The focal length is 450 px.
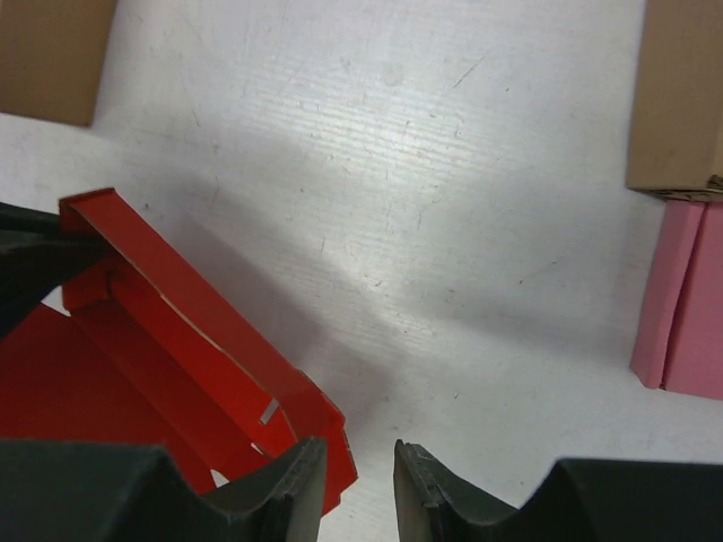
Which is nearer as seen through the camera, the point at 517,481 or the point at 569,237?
the point at 569,237

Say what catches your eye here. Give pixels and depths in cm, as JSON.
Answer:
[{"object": "red box", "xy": [170, 328], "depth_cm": 23.2}]

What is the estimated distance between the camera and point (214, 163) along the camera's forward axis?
23.5 centimetres

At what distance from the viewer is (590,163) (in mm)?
194

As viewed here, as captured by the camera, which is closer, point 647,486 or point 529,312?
point 647,486

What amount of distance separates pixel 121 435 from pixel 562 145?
240mm

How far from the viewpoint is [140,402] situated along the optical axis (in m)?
0.218

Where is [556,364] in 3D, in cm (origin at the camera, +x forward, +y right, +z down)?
(21.3, 9.5, 4.6)

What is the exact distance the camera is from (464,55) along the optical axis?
0.198m

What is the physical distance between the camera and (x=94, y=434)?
0.199 meters

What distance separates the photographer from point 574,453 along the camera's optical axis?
0.219m

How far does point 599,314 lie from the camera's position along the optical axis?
204mm

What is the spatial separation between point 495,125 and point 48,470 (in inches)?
7.97

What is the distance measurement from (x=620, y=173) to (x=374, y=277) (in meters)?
0.121

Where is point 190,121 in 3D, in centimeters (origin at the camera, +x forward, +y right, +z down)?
(23.4, -8.9, -7.8)

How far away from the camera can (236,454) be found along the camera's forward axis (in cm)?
22.3

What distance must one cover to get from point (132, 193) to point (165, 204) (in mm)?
22

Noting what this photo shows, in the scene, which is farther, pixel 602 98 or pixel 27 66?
pixel 27 66
